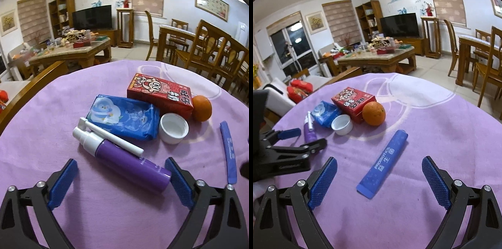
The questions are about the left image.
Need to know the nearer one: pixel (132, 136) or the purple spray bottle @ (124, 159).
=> The purple spray bottle @ (124, 159).
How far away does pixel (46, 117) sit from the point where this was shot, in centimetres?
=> About 15 centimetres.
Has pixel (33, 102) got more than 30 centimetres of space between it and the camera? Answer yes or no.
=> No.
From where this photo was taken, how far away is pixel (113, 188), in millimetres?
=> About 104 millimetres.
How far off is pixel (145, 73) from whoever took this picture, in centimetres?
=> About 23 centimetres.
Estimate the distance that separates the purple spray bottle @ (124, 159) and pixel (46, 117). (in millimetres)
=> About 138 millimetres.
